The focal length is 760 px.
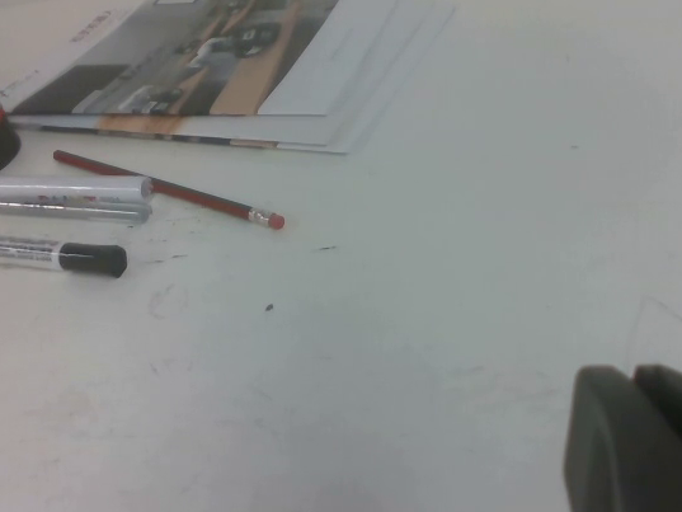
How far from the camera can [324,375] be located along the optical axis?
1.022 feet

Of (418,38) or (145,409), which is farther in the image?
(418,38)

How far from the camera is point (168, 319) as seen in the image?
1.161ft

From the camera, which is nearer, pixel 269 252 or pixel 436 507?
pixel 436 507

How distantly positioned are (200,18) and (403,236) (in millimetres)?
341

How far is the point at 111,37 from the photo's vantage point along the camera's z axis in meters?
0.63

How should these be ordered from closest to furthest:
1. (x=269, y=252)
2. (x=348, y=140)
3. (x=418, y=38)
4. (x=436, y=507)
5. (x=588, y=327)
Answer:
(x=436, y=507) < (x=588, y=327) < (x=269, y=252) < (x=348, y=140) < (x=418, y=38)

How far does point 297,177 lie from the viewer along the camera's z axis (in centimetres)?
43.1

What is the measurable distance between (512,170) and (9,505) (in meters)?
0.28

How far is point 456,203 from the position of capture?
1.279ft

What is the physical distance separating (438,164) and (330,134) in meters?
0.07

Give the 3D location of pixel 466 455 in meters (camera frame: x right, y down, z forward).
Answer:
(0.044, 0.070, 0.269)

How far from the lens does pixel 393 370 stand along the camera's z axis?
0.31 m

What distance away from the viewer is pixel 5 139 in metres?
0.50

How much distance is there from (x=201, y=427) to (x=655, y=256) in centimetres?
20.5

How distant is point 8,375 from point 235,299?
107mm

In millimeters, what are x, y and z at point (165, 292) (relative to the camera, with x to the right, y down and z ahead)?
(-85, 18, 369)

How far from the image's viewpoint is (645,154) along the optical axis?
0.40 meters

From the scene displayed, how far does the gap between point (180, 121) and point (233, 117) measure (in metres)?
0.04

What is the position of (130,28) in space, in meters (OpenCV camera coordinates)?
(-0.173, -0.186, 0.635)

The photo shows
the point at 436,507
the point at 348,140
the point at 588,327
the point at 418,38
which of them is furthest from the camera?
the point at 418,38

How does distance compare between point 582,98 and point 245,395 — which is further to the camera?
point 582,98

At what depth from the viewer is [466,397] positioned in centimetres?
29.0
